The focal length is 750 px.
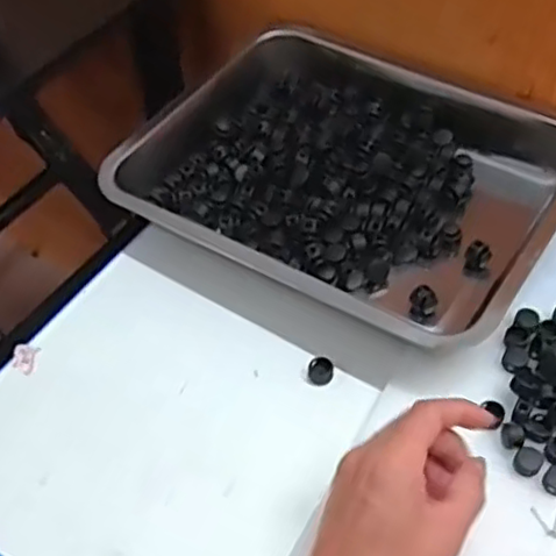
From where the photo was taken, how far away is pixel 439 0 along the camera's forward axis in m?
0.619

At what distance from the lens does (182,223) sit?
580 mm

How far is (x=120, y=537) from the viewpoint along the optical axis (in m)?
0.440

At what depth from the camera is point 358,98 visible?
2.143 feet

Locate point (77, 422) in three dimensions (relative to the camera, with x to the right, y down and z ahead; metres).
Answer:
(-0.129, 0.095, 0.491)

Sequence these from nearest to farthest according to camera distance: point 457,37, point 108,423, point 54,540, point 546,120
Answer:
point 54,540, point 108,423, point 546,120, point 457,37

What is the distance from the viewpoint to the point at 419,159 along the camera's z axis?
59.3cm

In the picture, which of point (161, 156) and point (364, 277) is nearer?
point (364, 277)

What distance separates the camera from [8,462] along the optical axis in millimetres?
476

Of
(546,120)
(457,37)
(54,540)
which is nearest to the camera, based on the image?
(54,540)

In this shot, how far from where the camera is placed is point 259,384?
0.502 m

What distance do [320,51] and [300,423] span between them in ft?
1.107

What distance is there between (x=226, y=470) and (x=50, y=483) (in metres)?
0.108

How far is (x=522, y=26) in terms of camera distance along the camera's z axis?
57.8 centimetres

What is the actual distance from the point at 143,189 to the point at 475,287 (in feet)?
0.868

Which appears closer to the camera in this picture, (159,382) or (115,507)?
(115,507)

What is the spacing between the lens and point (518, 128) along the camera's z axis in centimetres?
57.8

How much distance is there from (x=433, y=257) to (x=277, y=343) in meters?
0.134

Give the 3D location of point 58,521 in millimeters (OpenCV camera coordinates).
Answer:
(-131, 147, 450)

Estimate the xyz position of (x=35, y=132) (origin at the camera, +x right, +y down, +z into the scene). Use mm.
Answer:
(-211, -125, 709)

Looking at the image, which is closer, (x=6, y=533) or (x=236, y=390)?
(x=6, y=533)

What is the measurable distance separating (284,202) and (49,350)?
19.9cm

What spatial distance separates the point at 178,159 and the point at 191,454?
0.881 ft
